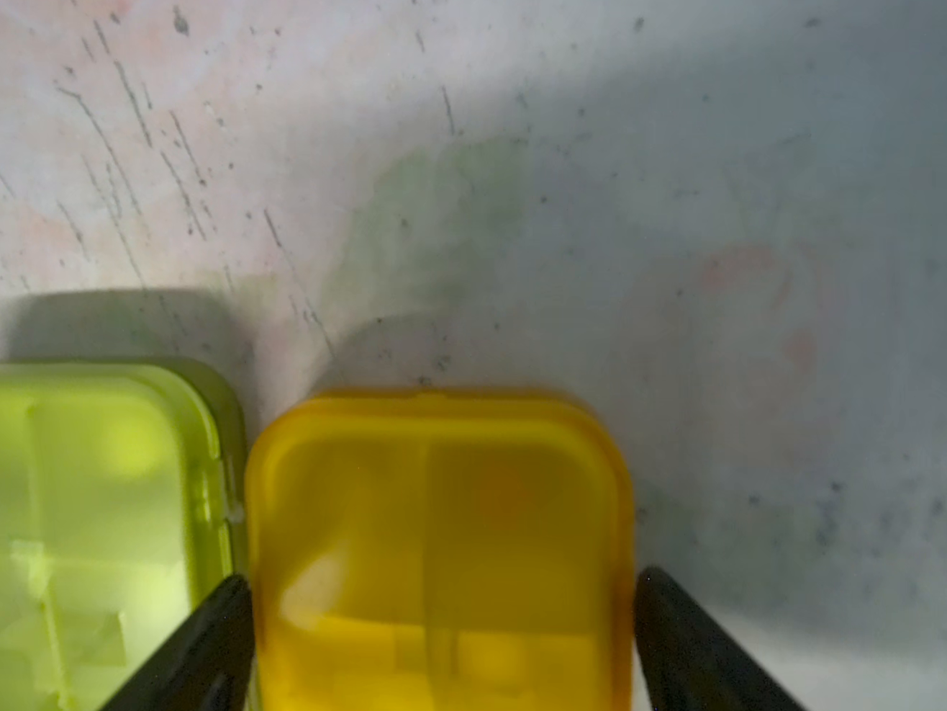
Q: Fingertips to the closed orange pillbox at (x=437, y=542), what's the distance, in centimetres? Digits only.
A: 1.8
